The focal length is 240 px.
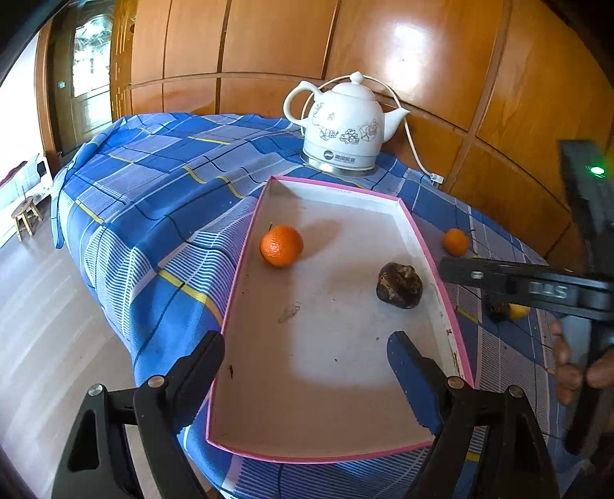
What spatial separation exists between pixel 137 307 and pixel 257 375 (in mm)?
124

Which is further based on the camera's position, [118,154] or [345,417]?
[118,154]

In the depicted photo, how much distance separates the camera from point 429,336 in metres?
0.194

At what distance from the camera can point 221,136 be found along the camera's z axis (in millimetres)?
484

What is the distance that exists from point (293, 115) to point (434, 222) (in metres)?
0.493

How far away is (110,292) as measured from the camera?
18.9 cm

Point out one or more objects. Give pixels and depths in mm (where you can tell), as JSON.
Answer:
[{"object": "tangerine", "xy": [281, 245], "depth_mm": 201}, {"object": "pink-rimmed tray", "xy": [430, 253]}, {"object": "dark brown fruit", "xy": [400, 285], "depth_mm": 201}]

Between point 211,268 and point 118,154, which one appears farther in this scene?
point 118,154

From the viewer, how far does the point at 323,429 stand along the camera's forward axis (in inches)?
5.22

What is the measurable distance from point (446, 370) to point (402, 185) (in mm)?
375

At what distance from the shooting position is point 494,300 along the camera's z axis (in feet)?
0.752

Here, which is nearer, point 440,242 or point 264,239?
point 264,239

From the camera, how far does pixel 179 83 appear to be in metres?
0.624

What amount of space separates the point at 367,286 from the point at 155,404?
0.668 ft

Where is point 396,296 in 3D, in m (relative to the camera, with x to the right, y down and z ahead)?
(0.082, 0.026, 0.200)

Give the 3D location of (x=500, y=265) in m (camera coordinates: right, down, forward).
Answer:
(0.117, -0.001, 0.106)

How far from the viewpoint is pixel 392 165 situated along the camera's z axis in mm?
510

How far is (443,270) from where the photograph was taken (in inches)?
6.07
